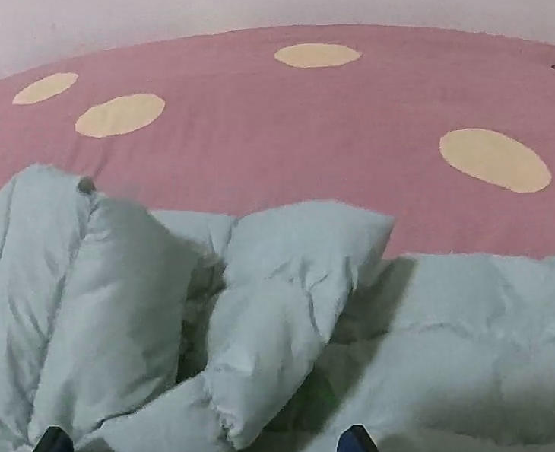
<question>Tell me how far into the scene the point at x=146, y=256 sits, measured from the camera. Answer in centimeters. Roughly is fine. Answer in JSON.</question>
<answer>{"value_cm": 16}</answer>
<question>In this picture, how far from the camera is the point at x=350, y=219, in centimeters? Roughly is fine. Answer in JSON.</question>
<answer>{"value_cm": 20}</answer>
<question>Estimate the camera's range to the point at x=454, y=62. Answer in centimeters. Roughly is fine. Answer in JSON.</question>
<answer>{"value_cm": 60}</answer>
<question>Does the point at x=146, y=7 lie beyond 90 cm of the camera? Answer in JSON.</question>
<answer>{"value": false}</answer>
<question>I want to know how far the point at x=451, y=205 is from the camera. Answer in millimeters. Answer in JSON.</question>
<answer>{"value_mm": 354}</answer>
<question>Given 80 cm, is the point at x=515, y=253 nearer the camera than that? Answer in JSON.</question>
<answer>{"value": true}</answer>
